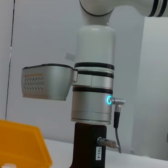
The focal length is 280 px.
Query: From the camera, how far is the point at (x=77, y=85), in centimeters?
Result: 40.1 cm
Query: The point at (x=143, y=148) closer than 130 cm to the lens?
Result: no
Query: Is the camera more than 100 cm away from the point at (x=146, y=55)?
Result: yes
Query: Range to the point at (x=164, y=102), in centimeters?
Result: 258.9 cm
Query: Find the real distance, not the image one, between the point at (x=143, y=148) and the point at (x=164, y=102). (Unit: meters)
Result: 0.476 m
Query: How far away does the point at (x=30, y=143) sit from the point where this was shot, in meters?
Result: 0.523 m
